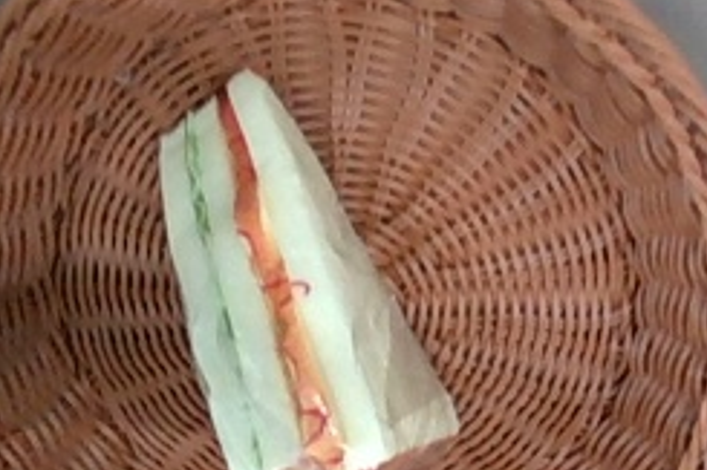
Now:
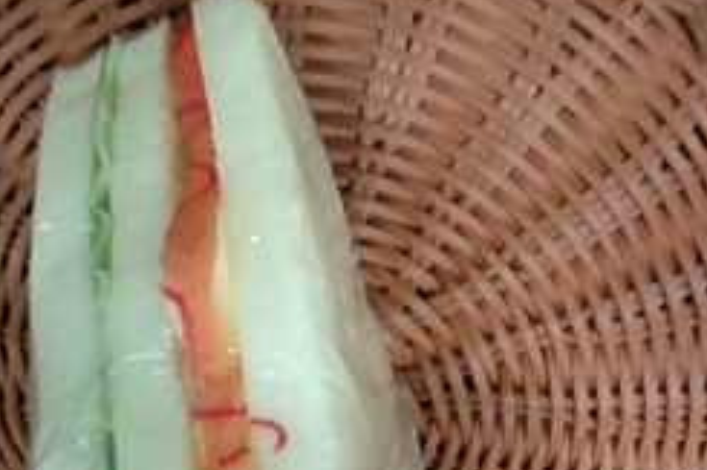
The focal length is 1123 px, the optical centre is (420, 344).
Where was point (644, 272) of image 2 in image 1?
[506, 182]
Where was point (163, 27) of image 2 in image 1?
[213, 101]
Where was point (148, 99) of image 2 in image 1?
[212, 140]
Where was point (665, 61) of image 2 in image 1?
[492, 63]
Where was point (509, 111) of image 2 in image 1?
[409, 107]
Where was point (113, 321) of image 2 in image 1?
[216, 254]
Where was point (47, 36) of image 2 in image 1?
[151, 119]
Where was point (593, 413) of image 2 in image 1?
[498, 272]
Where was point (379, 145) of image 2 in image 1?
[343, 141]
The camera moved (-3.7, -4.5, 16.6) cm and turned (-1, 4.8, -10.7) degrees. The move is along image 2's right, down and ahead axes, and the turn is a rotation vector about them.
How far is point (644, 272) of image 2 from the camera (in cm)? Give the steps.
Match in image 1: (506, 182)
Lens distortion: small
Without the rotation = (506, 182) rotated by (1, -4.8, 10.7) degrees = (443, 173)
Shift in x = 443 − 644 = -201 px
Pixels from centre = 443 − 420 = 23 px
Depth = (focal length × move right − pixels from centre × move ahead) ÷ shift = (1123 × (-3.7) − 23 × 16.6) ÷ (-201) = (-4155.1 − 381.8) ÷ (-201) = -4536.9 ÷ (-201) = 22.6 cm
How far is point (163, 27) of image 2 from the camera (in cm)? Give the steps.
Match in image 1: (213, 101)
Lens distortion: small
Without the rotation = (213, 101) rotated by (1, -4.8, 10.7) degrees = (166, 32)
Shift in y = 32 − 27 = 5 px, too small to triangulate
Depth by eye ≈ 20.4 cm
